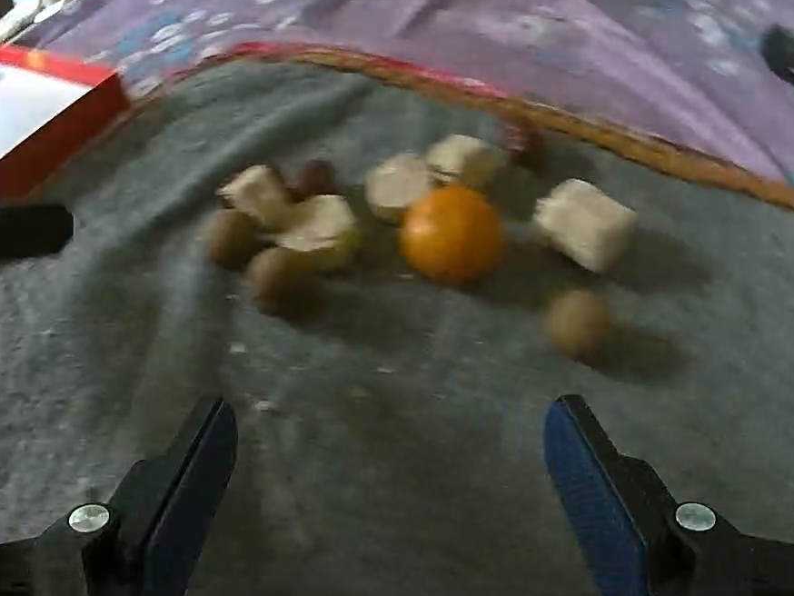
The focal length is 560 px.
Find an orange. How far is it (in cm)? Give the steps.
Position in the image: (450, 229)
Edges: (409, 263), (494, 209)
Apparent span = sqrt((494 - 409)**2 + (263 - 209)**2) = 101 px
Physical span ~ 3.5 cm
Depth = focal length * physical span / apparent span = 560 * 3.5 / 101 = 19.4 cm
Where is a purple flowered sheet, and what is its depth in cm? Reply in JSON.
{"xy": [647, 24], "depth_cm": 33.9}
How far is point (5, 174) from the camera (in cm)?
24.7
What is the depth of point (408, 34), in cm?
33.3
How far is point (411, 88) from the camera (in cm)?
27.8
